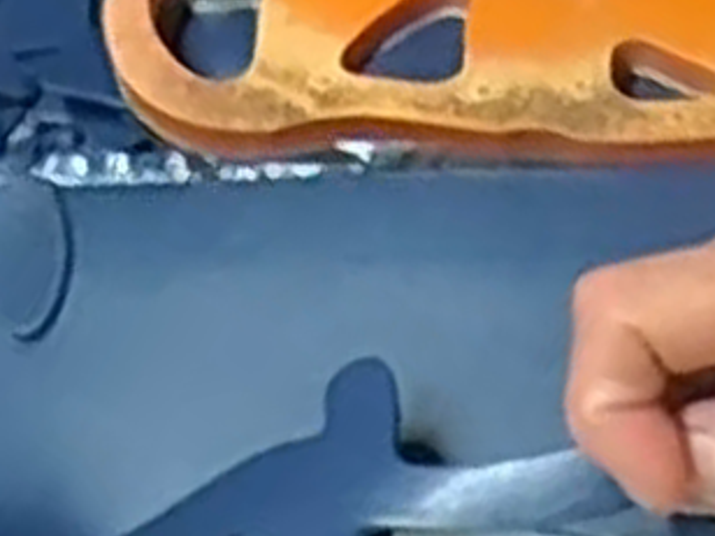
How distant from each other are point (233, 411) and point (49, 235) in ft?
0.217

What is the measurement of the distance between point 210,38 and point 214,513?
0.153 meters

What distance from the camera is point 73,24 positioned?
0.470 metres

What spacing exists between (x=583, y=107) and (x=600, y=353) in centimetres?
10.8

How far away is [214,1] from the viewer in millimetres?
459

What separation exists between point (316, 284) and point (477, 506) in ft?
0.288

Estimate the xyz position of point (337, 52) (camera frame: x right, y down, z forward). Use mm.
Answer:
(-4, -49, 419)

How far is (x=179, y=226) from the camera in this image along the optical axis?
41.5 centimetres

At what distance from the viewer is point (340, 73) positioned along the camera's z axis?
1.360 ft

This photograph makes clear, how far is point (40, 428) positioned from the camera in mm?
384

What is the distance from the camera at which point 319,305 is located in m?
0.394

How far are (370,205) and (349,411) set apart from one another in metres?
0.070

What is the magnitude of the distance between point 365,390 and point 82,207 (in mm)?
99

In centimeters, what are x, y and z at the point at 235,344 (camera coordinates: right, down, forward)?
(-2.5, 1.6, 39.3)

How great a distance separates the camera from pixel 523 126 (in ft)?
1.309

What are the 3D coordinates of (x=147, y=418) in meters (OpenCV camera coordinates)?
(-0.042, 0.030, 0.383)

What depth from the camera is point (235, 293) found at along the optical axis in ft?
1.316

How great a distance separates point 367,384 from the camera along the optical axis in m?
0.353
